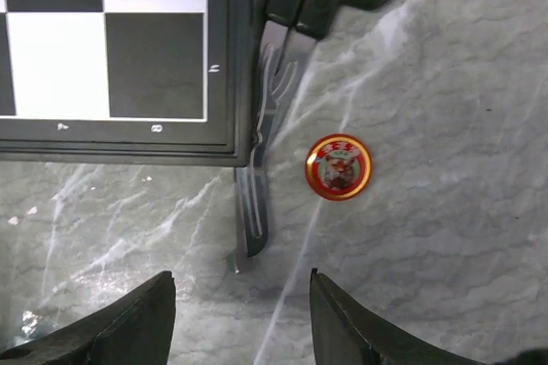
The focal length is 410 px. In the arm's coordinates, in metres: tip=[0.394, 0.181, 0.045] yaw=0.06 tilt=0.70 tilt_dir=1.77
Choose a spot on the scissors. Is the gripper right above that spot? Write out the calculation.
Scissors: pixel (301, 13)
Going straight down, the gripper lands at: (251, 264)
Gap right in the picture ≈ 0.020 m
Gap up in the picture ≈ 0.098 m
Picture right, in the arm's axes = (cos(yaw), sin(yaw)) = (cos(0.06), sin(0.06)) = (0.998, 0.060)
Picture up, in the arm's axes = (-sin(yaw), cos(yaw)) = (-0.060, 0.998)
Move = gap right × picture right + gap up × picture up = 0.020 × (0.998, 0.060) + 0.098 × (-0.060, 0.998) = (0.014, 0.099) m
Target = tip + move = (0.394, 0.181) + (0.014, 0.099) = (0.408, 0.280) m
Length of the move = √(0.014² + 0.099²) = 0.100 m
Lined up (within 0.02 m)? 0.100 ≥ 0.02, so no
